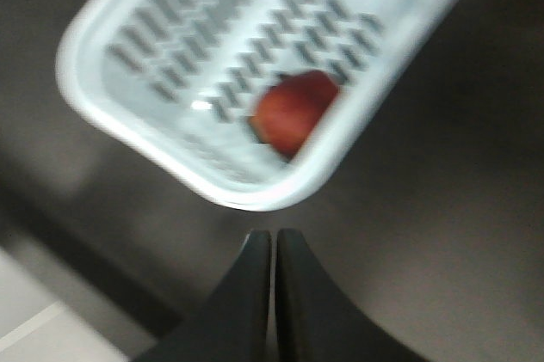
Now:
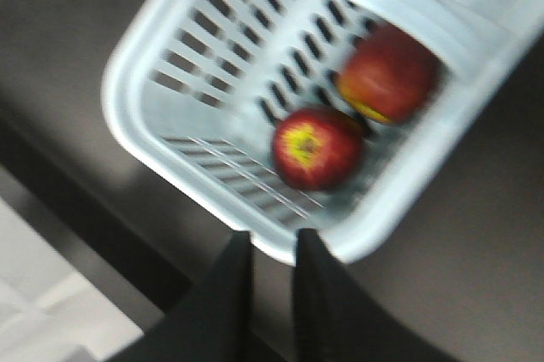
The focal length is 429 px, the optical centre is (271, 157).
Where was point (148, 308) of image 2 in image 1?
[93, 298]
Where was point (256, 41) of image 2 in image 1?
[210, 41]
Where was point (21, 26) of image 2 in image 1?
out of view
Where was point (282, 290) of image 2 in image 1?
hidden
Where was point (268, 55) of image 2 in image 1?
[220, 57]
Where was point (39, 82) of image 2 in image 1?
out of view
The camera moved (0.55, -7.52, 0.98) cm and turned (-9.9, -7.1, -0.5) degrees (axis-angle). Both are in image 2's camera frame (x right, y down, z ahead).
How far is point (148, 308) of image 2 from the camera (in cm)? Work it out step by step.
In image 1: (93, 298)
Lens distortion: small
With the camera's turn undone = (93, 298) rotated by (9.9, 7.1, 0.5) degrees = (157, 214)
Disparity in y = 214 - 308 = -94 px
Pixels from centre = 214 - 157 = 57 px
Depth = (focal length * move down - pixels from centre * move ahead) / disparity = (429 * (-7.52) - 57 * 0.98) / (-94) = (-3226.08 - 55.86) / (-94) = -3281.94 / (-94) = 34.9 cm
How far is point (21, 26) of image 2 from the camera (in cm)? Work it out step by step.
In image 1: out of view, so can't triangulate
Depth by eye ≈ 49.6 cm
